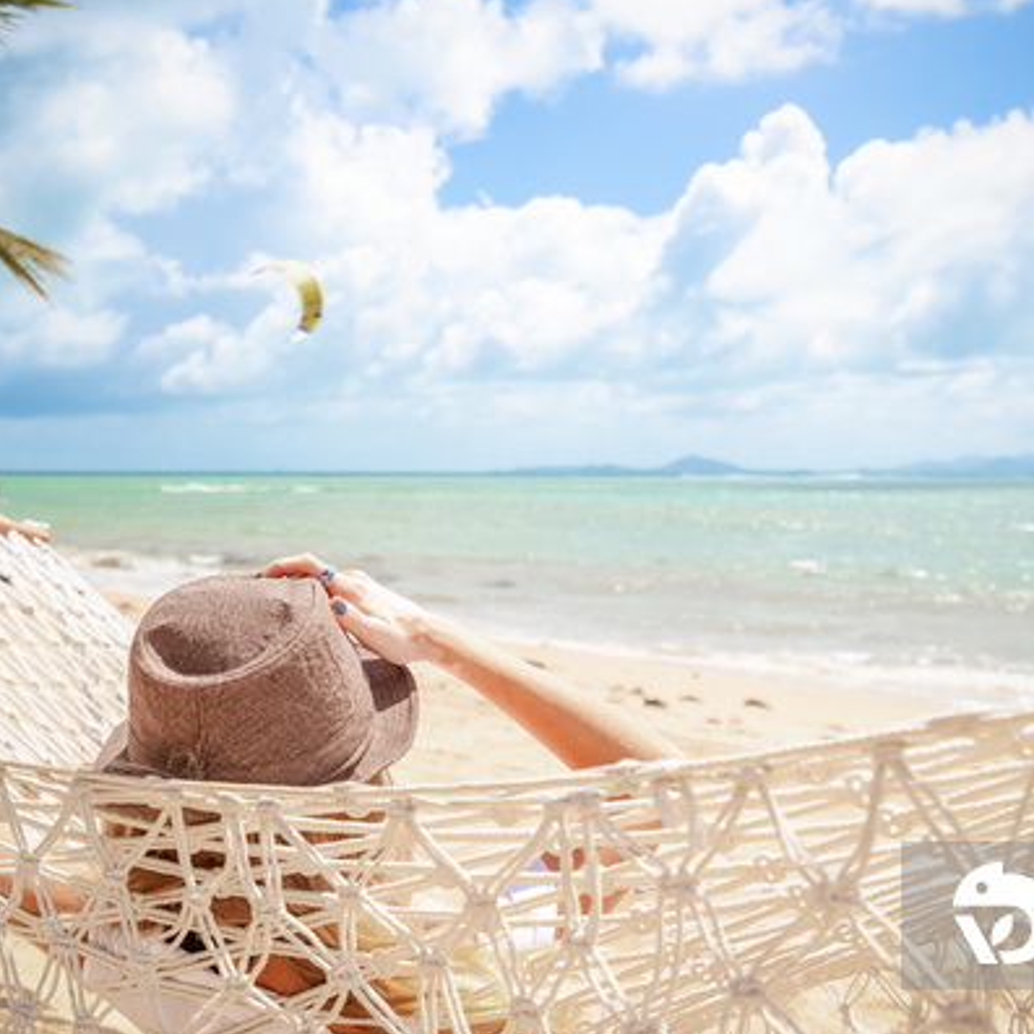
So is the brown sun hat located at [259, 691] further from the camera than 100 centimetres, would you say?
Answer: No.
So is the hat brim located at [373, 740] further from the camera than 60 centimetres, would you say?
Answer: Yes.
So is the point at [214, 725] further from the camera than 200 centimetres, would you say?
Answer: No.
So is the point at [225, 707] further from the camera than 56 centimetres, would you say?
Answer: Yes.
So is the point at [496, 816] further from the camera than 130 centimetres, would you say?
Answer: No.
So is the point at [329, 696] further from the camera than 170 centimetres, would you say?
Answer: No.
